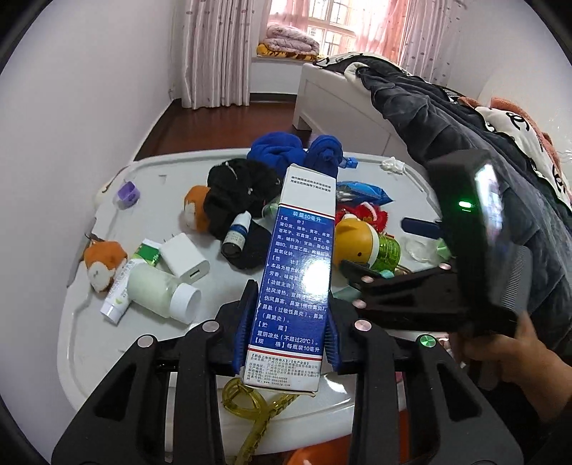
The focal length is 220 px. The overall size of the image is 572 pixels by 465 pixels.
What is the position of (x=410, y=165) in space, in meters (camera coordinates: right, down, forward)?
(0.347, -0.192, 0.532)

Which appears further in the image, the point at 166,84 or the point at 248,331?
the point at 166,84

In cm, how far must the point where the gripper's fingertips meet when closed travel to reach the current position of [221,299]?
10.8

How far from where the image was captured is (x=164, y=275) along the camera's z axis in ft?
0.573

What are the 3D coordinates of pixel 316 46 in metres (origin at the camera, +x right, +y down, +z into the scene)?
(0.252, -1.652, 1.425)

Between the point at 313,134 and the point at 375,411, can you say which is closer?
the point at 375,411

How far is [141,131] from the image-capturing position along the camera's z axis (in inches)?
34.19

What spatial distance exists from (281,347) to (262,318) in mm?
15

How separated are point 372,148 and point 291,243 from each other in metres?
0.720

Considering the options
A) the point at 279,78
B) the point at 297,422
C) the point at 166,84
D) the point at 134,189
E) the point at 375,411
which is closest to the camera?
the point at 375,411

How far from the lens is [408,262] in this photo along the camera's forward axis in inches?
10.74

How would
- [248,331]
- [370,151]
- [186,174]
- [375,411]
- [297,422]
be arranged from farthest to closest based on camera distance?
[370,151]
[186,174]
[297,422]
[248,331]
[375,411]

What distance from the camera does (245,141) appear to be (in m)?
1.214

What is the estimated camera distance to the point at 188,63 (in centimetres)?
118.6

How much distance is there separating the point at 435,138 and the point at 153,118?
55.69 inches

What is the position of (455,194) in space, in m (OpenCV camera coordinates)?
(0.082, -0.019, 0.083)

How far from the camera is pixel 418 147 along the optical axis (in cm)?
46.0

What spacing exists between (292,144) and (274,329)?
29.6cm

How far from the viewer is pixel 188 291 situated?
0.172m

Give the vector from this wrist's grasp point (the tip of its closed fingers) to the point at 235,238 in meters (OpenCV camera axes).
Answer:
(-0.056, -0.029, 0.105)

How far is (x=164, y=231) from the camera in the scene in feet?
0.830

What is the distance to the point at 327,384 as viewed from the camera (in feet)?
0.537

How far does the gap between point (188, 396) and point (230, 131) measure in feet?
4.796

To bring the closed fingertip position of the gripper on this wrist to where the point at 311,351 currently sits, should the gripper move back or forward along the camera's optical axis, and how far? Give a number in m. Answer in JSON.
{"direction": "back", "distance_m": 0.043}

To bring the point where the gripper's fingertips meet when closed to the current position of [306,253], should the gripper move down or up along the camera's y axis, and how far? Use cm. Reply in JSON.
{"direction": "up", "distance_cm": 2.5}

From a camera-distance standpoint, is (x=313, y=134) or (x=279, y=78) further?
(x=279, y=78)

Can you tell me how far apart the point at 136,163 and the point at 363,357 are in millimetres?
450
